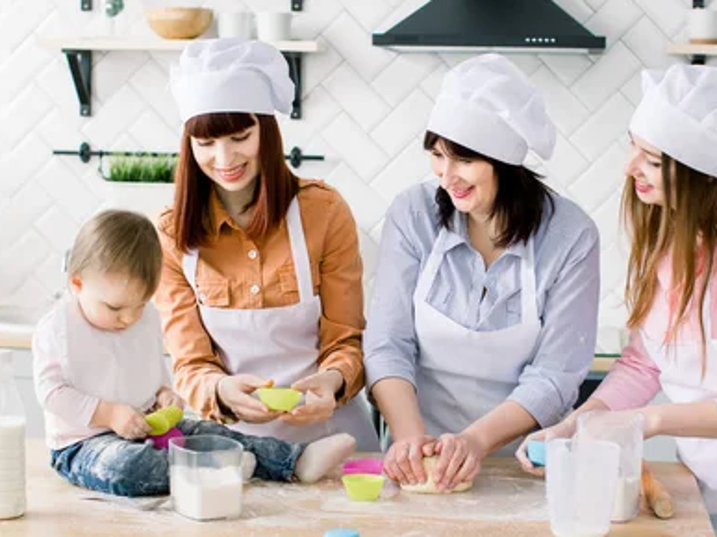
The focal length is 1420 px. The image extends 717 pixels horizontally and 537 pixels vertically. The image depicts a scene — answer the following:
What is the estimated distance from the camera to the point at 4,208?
4.66 m

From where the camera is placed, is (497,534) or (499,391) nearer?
(497,534)

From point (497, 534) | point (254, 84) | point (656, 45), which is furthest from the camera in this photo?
point (656, 45)

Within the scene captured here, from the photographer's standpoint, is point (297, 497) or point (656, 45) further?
point (656, 45)

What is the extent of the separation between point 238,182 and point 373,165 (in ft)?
6.30

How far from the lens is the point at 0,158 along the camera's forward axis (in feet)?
15.3

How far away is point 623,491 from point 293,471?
568mm

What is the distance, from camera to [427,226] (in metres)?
2.71

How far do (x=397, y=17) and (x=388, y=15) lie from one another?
0.10 feet

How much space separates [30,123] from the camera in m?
4.63

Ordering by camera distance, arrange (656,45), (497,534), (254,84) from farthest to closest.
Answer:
(656,45) > (254,84) > (497,534)

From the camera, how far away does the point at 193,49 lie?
8.90ft

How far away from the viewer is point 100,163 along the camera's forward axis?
15.1 ft

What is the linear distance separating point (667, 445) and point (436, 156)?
5.72 ft

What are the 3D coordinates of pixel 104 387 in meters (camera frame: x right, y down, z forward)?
(-0.42, 0.20, 2.37)

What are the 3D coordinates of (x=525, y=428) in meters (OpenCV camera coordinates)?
(0.30, 0.29, 2.59)

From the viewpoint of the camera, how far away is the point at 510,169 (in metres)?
2.64

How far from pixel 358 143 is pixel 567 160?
663mm

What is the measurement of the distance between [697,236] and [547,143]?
1.14 feet

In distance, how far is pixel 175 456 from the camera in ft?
7.36

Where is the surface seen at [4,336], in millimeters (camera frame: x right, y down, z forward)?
(-1027, 196, 4130)

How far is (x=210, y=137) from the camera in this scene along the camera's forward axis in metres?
2.61

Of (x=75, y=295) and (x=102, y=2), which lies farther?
(x=102, y=2)
